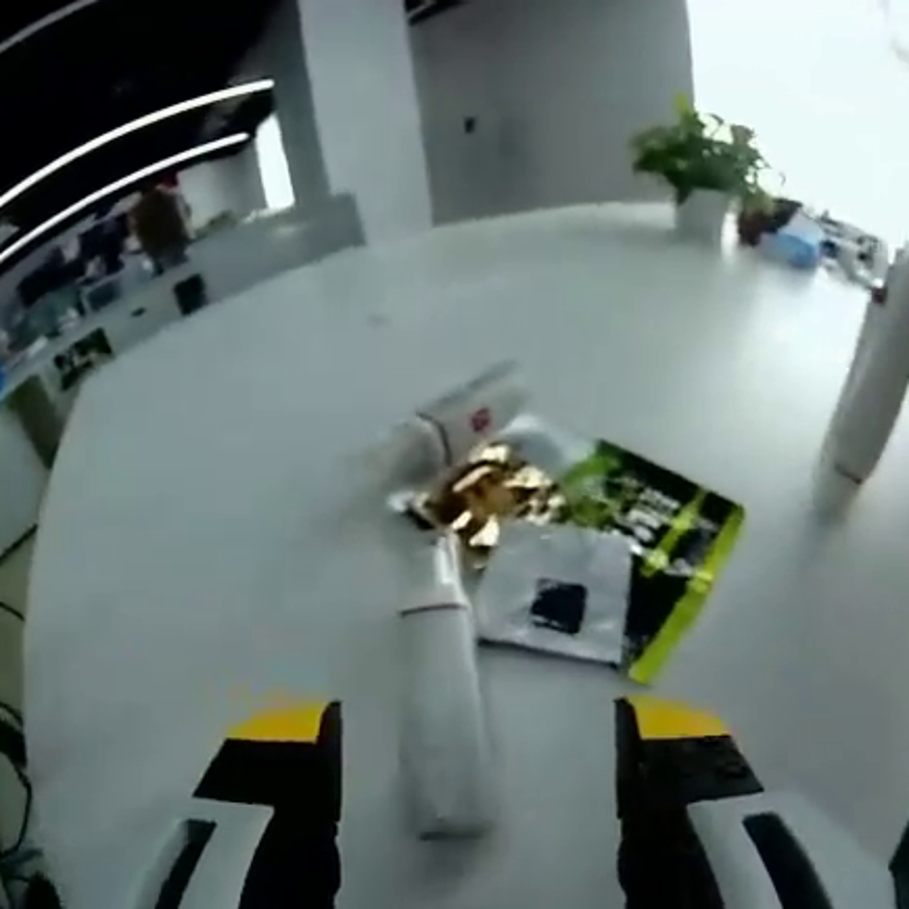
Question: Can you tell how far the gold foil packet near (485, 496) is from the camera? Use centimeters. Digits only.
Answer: 23.3

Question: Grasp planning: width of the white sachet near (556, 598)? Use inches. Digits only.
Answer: 2.5

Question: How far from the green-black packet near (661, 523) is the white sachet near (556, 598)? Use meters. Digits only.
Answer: 0.071

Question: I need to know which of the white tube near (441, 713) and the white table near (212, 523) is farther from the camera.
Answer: white table

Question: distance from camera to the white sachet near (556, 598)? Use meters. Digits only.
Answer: 0.183

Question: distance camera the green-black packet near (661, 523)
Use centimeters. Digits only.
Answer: 20.7

